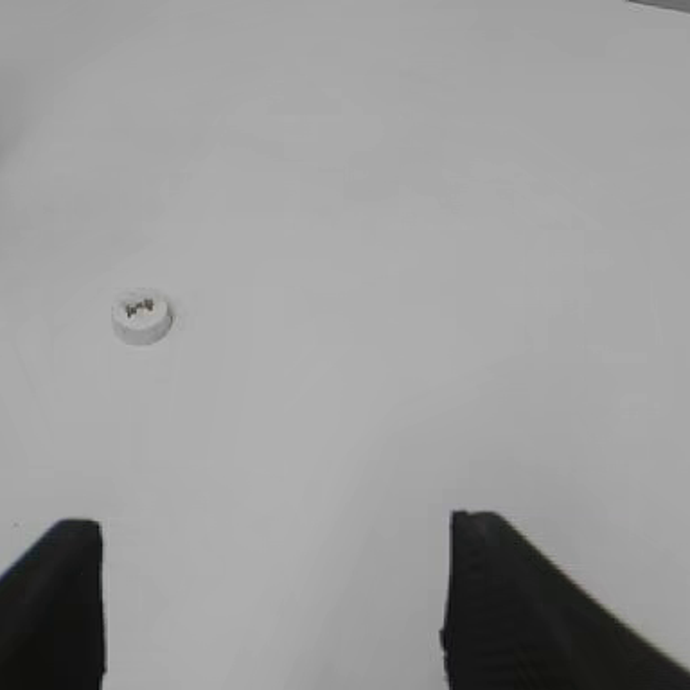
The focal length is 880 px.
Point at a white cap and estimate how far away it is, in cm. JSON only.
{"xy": [142, 315], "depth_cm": 43.8}
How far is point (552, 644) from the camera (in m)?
0.085
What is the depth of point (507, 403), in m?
0.422
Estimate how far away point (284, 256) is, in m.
0.476
